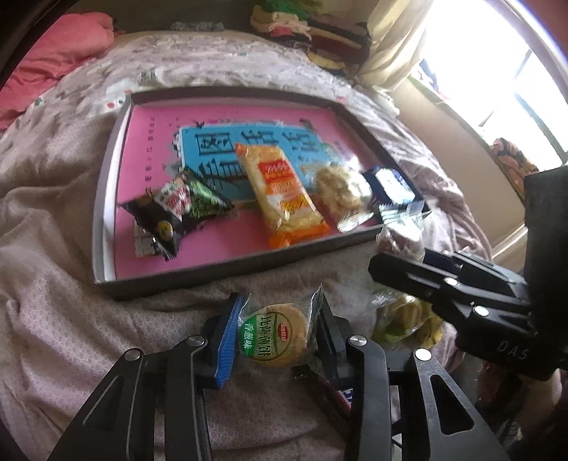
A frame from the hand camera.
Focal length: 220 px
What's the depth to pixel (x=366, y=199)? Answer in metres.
0.176 metres.
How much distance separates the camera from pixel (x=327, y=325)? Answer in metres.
0.090 metres.
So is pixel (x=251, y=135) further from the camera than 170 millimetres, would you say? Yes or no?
Yes.
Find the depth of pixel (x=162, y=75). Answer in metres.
0.264 metres.
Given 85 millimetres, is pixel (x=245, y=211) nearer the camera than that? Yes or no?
No.
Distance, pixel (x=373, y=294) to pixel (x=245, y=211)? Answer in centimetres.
11.0 centimetres.
